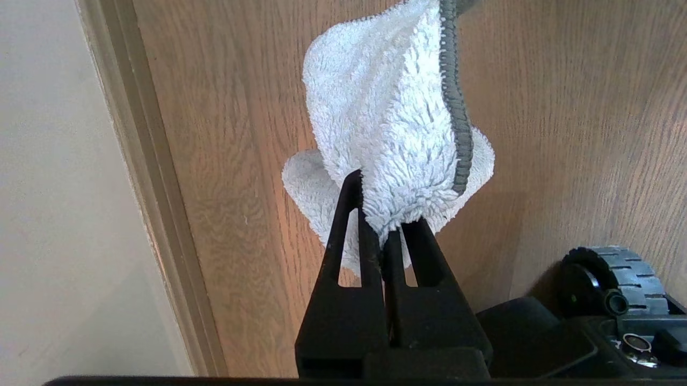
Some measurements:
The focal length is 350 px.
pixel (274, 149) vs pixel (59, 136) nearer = pixel (59, 136)
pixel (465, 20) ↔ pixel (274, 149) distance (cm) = 28.2
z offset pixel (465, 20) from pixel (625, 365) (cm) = 9.0
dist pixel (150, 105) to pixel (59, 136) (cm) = 11.8
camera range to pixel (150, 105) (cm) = 43.2
